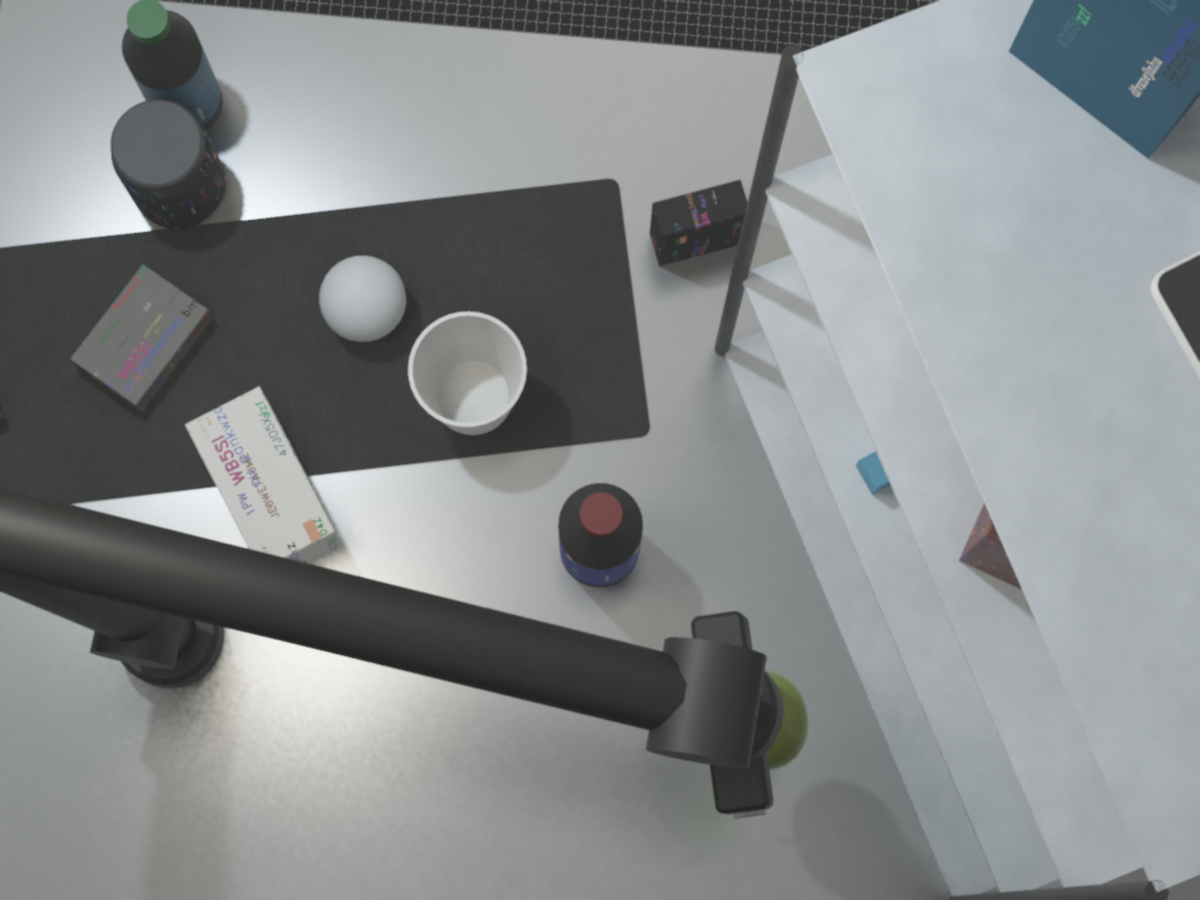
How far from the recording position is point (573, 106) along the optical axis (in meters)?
1.90

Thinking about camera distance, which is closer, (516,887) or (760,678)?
(760,678)

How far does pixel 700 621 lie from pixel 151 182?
0.57 meters

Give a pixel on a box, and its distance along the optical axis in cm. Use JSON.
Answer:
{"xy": [263, 480], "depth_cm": 176.9}

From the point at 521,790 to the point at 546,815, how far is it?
27 millimetres

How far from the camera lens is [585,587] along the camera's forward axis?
1.82 m

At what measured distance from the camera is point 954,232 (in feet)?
4.00

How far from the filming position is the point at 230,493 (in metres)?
1.77

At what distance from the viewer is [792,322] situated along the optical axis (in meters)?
1.64

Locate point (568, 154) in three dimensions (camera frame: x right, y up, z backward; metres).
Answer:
(-0.025, 0.236, -1.894)

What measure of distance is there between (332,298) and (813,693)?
0.48m

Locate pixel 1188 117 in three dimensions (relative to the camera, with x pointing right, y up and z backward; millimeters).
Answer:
(306, 173, -1231)

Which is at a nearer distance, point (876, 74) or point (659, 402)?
point (876, 74)

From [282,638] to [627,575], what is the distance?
517mm

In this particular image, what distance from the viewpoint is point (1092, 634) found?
1.18m

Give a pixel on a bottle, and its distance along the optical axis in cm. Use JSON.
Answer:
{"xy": [170, 61], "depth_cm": 175.9}

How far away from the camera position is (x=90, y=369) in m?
1.83

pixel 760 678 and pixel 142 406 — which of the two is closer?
pixel 760 678

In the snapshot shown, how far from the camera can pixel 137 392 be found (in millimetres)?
1823
